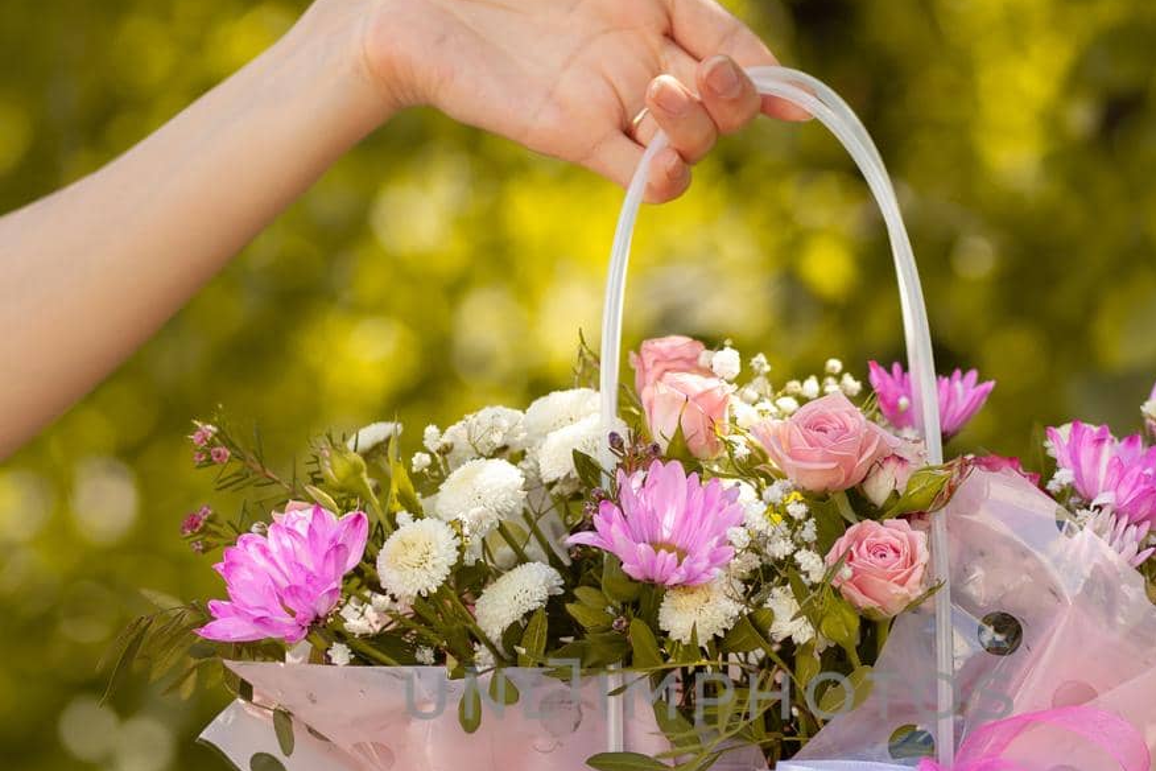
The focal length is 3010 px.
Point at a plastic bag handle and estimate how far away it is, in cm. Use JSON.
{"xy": [911, 320], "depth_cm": 102.7}
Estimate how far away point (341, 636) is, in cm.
101.6
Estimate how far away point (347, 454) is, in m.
1.051
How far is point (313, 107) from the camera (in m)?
1.218
